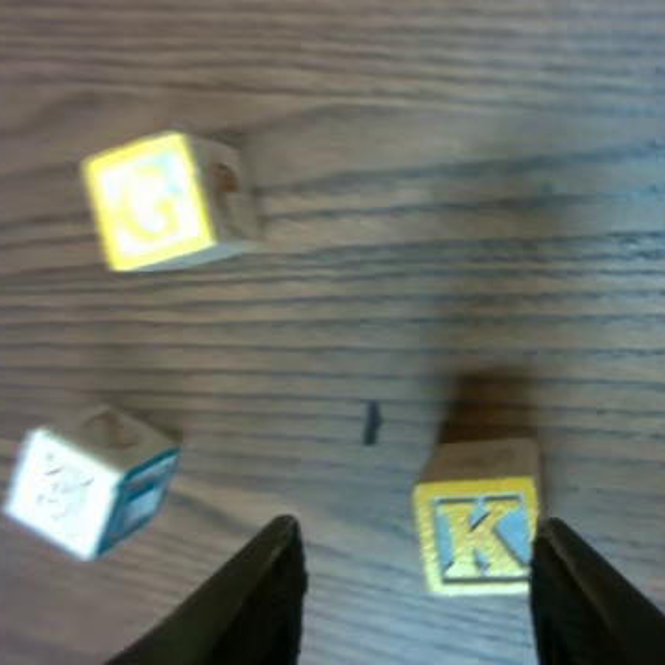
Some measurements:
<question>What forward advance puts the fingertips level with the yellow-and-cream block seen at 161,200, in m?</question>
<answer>0.078 metres</answer>
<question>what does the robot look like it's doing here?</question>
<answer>picking up a letter block</answer>
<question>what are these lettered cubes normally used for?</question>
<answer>kids' play and learning letters</answer>
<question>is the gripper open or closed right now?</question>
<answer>open</answer>
